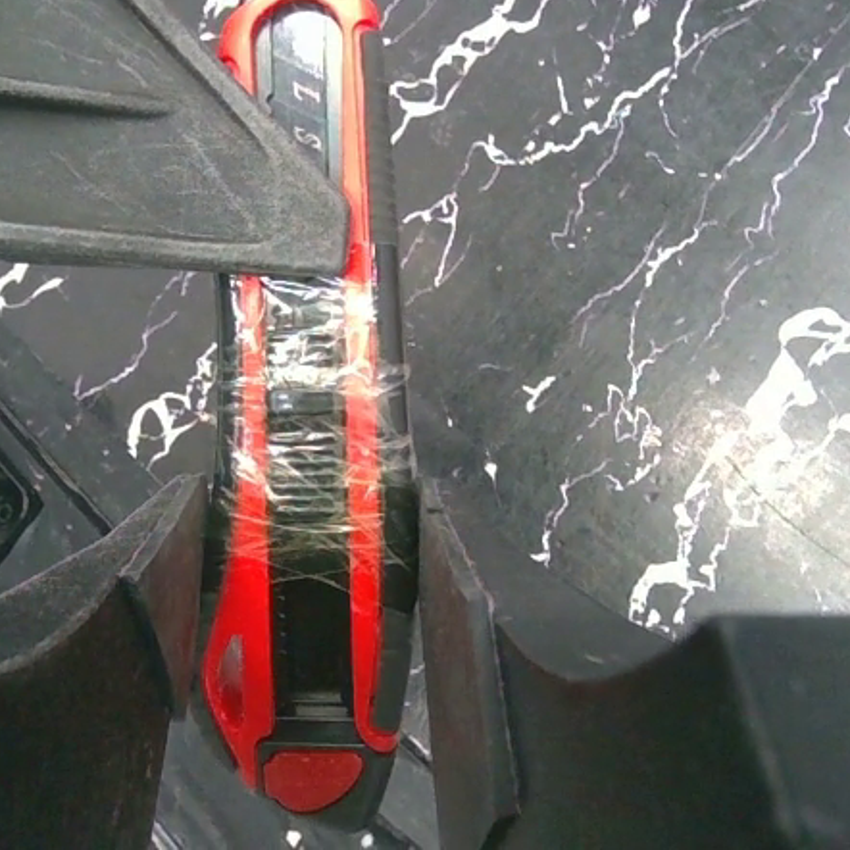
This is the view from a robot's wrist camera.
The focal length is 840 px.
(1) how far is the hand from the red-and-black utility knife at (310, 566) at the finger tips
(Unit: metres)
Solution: Roughly 0.018 metres.
